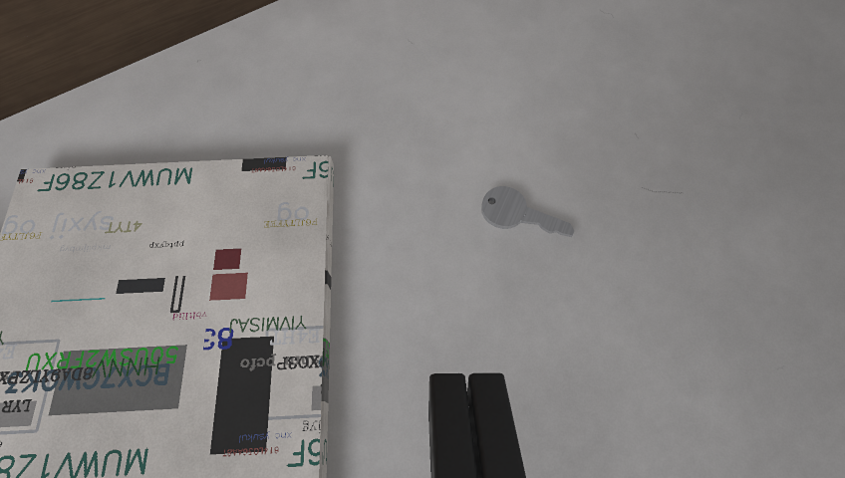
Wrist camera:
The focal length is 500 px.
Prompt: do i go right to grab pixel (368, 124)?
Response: nope

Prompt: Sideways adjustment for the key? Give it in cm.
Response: right: 4.1cm

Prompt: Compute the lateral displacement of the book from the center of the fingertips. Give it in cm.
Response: left: 12.1cm

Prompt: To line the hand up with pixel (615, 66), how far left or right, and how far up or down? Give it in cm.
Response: right: 10.7cm, up: 3.2cm

